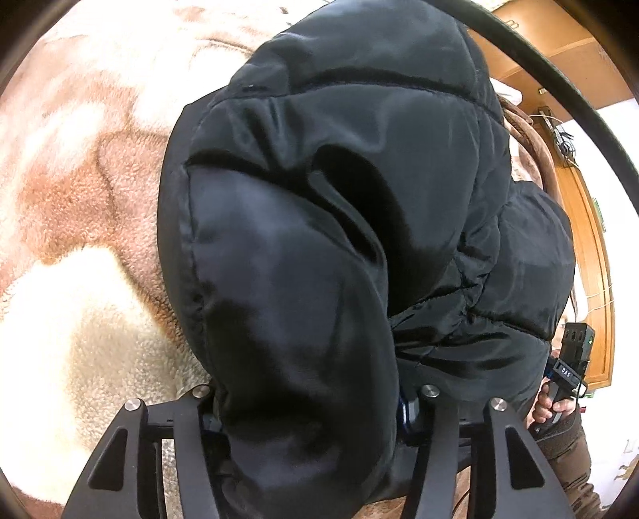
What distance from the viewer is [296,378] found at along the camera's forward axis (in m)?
0.069

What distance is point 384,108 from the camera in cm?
7.2

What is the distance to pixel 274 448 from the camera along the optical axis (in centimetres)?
6.7

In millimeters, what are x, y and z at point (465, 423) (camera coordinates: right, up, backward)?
(55, -54, -67)

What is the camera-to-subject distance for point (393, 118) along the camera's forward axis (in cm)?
7.3

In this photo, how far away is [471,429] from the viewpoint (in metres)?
0.067

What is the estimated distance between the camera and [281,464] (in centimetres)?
6.4

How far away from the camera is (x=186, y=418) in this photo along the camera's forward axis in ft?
0.223

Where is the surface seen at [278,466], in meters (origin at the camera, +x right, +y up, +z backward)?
(-0.013, -0.063, -0.064)

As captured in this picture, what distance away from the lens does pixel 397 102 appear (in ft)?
0.242

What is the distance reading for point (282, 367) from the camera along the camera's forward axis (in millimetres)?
69

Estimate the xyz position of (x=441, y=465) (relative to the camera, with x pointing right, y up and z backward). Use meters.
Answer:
(0.036, -0.054, -0.049)
